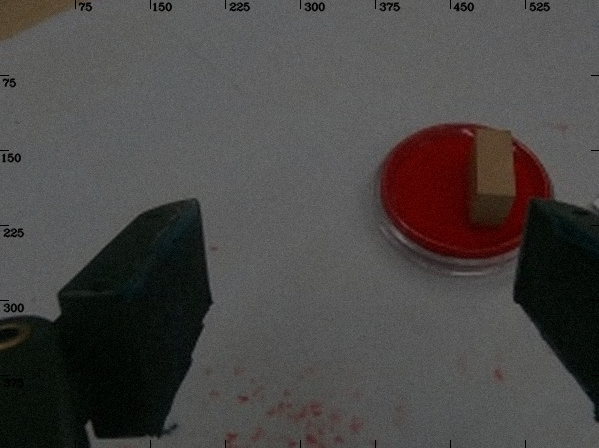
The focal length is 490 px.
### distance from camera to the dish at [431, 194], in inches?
8.7 inches

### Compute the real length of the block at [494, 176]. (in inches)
1.6 inches

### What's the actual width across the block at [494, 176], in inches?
0.7 inches

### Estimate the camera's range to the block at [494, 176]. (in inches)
7.6 inches

